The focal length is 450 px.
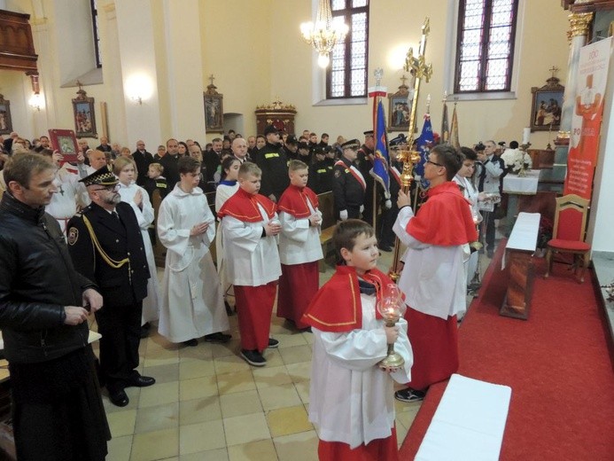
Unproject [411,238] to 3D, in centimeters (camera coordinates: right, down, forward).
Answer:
(84, 7, 362)

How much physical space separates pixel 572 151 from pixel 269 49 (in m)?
11.6

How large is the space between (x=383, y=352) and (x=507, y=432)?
1.74 m

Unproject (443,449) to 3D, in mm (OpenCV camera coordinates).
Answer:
(579, 926, 1918)

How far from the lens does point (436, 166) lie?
3.57 m

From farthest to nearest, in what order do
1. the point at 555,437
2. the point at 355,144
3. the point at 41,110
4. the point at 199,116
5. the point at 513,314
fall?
the point at 41,110 → the point at 199,116 → the point at 355,144 → the point at 513,314 → the point at 555,437

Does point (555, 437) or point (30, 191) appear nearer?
point (30, 191)

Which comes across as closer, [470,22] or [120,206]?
[120,206]

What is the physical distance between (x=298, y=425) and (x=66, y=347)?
70.8 inches

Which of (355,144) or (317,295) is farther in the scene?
(355,144)

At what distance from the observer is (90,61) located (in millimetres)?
16312

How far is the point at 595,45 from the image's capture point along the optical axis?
671 centimetres

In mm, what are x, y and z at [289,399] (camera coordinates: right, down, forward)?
(-148, 1412, 3785)

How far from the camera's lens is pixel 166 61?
38.8ft

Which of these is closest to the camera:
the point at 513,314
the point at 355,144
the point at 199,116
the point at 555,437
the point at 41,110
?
the point at 555,437

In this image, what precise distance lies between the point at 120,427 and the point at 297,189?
8.73 feet

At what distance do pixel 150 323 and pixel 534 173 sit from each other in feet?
27.3

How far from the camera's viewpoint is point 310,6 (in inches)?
588

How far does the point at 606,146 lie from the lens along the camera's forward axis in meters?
6.48

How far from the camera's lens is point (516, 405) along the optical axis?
3578 mm

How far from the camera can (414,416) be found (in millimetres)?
3557

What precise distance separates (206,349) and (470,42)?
1216 cm

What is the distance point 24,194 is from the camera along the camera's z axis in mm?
2268
